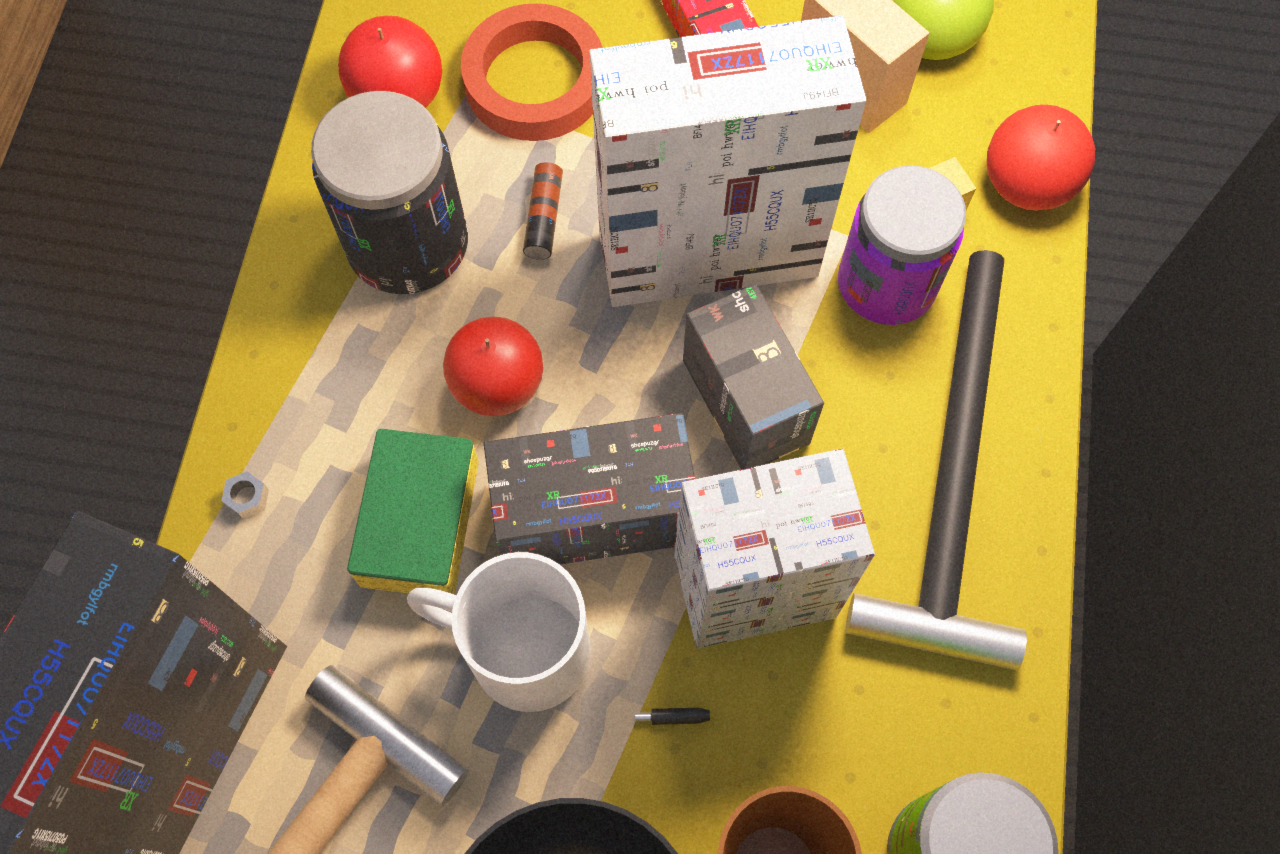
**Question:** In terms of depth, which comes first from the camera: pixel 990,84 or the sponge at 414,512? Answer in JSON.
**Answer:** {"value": "sponge at 414,512"}

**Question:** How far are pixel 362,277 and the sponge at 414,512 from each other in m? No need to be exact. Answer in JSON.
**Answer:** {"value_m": 0.19}

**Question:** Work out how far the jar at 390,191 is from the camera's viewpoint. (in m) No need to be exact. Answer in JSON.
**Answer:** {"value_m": 0.83}

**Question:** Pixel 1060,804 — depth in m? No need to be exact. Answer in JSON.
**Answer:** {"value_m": 0.82}

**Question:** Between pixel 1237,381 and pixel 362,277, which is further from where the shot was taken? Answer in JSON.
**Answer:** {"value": "pixel 1237,381"}

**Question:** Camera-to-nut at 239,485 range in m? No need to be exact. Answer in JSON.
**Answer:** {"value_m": 0.88}

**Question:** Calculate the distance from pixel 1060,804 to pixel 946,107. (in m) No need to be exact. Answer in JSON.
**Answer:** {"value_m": 0.52}

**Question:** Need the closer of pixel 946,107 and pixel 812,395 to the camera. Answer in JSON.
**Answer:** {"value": "pixel 812,395"}

